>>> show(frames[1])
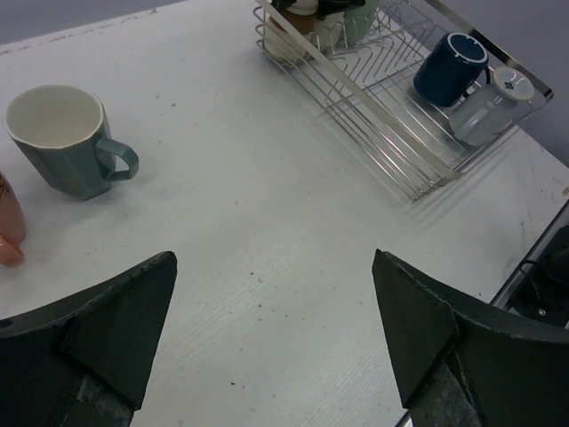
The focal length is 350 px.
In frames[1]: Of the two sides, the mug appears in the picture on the left.
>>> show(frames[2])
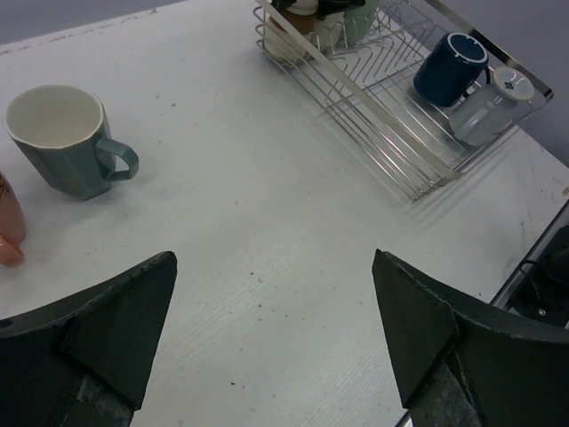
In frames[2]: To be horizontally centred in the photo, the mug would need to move right.
